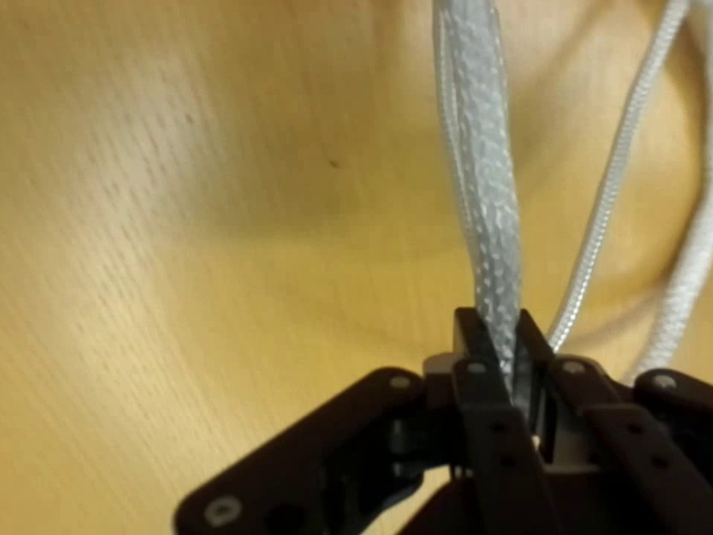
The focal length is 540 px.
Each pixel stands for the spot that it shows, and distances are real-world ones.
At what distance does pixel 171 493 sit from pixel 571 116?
10.39 inches

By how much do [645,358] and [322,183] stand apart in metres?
0.20

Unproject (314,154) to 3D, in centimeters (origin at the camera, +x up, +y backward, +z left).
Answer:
(4.3, -20.8, 1.6)

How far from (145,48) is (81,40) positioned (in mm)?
18

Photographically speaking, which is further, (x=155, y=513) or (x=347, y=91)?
(x=155, y=513)

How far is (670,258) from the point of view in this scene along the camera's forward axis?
25.4 centimetres

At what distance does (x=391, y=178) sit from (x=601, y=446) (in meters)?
0.14

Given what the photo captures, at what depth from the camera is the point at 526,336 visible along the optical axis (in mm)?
145

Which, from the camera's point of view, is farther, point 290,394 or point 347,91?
point 290,394

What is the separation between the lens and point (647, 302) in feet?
0.87

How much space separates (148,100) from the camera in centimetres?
19.0

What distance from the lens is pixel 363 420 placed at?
0.11 meters

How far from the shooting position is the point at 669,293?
0.26 meters

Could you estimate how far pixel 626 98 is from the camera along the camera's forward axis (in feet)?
0.69

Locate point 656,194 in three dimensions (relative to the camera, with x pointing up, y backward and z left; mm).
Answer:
(33, -235, -134)

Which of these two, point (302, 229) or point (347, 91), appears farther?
point (302, 229)

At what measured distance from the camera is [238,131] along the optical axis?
200 millimetres
